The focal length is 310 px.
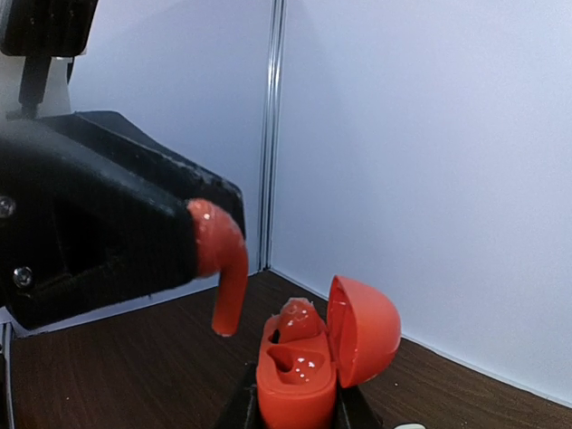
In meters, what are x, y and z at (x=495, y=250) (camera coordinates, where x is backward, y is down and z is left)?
(-0.463, 0.065, -0.378)

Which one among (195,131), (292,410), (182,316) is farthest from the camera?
(195,131)

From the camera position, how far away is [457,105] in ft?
1.586

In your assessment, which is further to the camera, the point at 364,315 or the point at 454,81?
the point at 454,81

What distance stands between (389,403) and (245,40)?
0.861m

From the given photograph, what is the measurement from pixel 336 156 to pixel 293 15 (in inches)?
16.90

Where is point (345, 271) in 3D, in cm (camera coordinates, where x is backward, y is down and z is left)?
(-72.3, 13.6, -14.2)

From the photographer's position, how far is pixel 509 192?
0.437 m

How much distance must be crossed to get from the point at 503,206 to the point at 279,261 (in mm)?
621

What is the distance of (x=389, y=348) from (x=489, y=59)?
579mm

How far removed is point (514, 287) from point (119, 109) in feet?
2.770

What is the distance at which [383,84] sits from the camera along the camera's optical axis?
0.589 metres

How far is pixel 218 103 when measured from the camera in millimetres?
714

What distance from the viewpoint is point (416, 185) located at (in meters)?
0.570

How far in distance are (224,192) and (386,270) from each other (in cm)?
62.9

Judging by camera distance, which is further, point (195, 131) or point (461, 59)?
point (195, 131)

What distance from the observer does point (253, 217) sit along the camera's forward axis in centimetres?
88.6

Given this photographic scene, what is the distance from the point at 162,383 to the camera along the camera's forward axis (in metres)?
0.424

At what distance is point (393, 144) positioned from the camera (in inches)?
23.39

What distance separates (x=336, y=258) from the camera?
0.739 meters

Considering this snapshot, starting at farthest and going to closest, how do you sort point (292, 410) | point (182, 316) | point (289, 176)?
point (289, 176)
point (182, 316)
point (292, 410)

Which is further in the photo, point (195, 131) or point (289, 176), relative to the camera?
point (289, 176)

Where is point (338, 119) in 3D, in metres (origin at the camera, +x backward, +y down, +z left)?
(-0.687, -0.220, -0.121)
